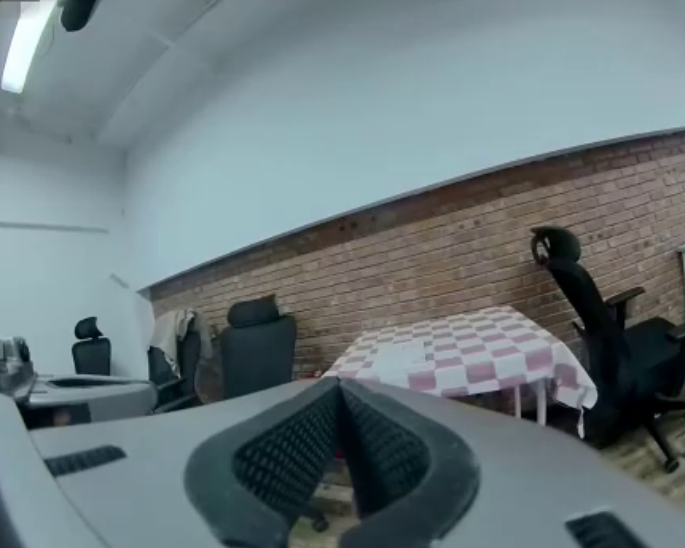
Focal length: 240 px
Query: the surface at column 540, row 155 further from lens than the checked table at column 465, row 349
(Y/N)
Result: Y.
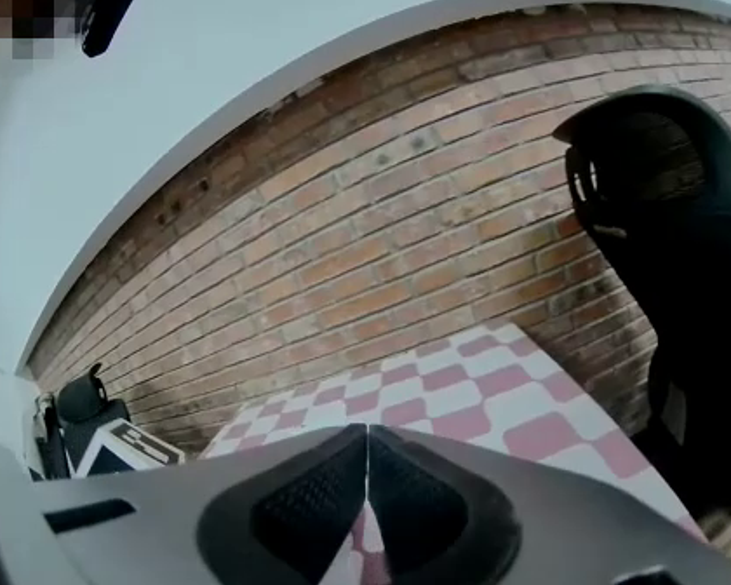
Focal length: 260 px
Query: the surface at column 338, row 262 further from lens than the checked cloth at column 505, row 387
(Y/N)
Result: Y.
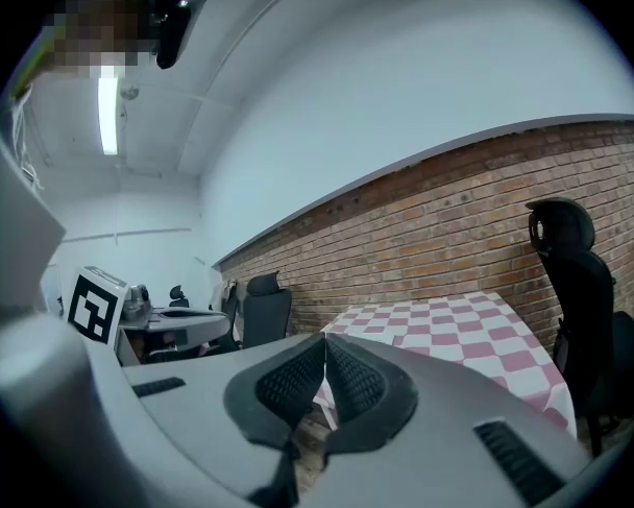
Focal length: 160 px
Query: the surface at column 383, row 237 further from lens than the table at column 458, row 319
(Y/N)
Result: Y.
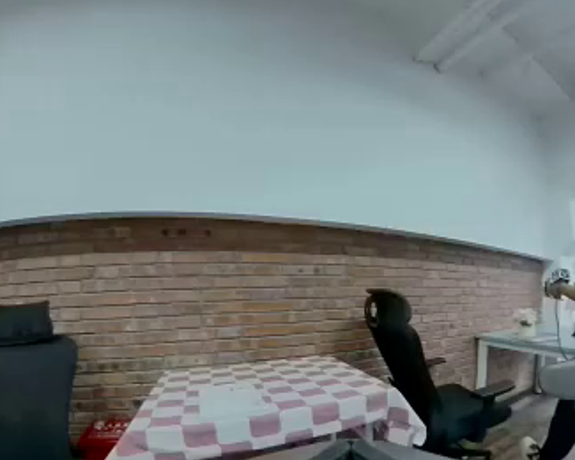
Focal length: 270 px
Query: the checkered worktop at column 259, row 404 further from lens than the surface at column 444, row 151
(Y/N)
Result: N.
